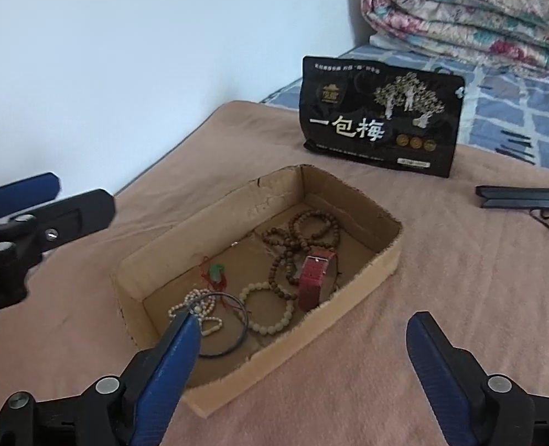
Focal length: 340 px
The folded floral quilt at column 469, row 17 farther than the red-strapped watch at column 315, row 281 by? ~488mm
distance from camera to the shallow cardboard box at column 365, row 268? ~276mm
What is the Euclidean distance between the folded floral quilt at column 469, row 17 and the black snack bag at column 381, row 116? ~724mm
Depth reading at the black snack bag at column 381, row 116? ~444mm
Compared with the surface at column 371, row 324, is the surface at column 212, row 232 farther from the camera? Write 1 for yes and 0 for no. 1
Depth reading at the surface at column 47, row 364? ~310mm
